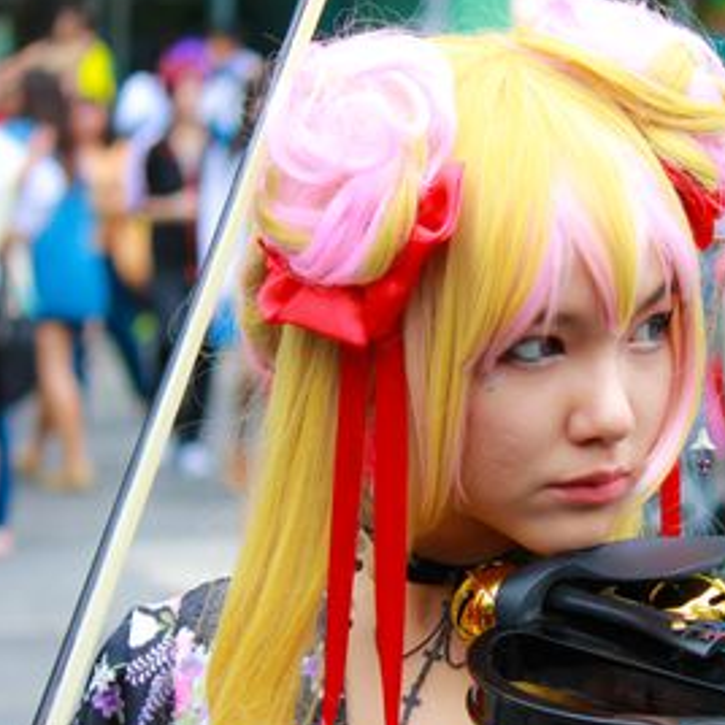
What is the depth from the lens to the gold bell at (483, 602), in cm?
292.7
